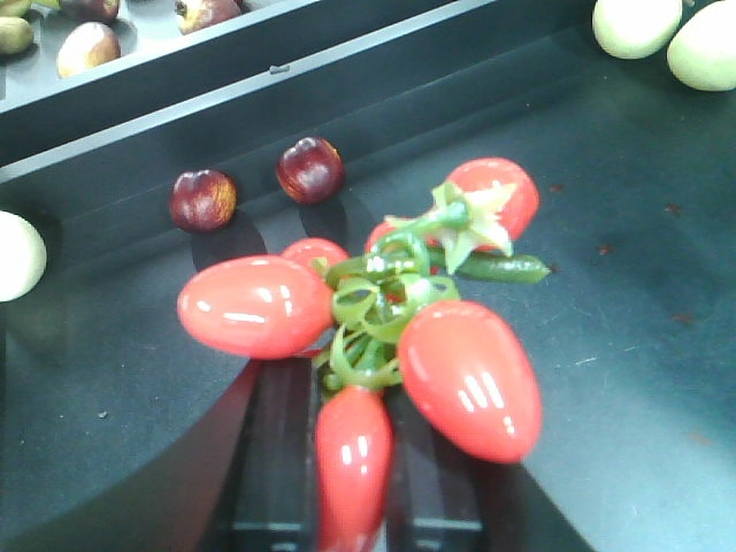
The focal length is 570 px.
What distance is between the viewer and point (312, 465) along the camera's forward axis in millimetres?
88

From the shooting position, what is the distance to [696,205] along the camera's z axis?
0.491 metres

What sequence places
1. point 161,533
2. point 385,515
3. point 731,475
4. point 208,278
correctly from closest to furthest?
point 161,533
point 385,515
point 208,278
point 731,475

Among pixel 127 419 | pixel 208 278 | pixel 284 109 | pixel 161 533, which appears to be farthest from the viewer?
pixel 284 109

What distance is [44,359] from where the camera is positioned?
502 mm

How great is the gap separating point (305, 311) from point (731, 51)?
1.887ft

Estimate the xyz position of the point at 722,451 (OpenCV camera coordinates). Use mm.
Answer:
(236, 129, 366)

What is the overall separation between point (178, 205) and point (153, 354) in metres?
0.138

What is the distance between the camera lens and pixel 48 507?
41.8 cm

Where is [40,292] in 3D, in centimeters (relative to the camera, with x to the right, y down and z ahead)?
(-30.3, 4.1, 55.1)

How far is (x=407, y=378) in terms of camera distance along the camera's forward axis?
0.093 metres

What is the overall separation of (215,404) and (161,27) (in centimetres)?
83.9

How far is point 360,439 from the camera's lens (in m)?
0.097

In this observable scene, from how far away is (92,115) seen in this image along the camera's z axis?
2.150 feet

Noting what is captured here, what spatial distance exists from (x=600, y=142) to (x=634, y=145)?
0.097 feet

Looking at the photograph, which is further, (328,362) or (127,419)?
(127,419)

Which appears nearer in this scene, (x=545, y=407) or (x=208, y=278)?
(x=208, y=278)

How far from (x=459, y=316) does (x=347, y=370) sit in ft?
0.081

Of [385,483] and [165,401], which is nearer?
[385,483]

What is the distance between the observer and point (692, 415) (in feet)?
1.258

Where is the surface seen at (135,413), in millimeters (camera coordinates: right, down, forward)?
(-175, 130, 454)

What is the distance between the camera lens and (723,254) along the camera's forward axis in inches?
17.96

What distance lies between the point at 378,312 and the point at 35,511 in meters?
0.429
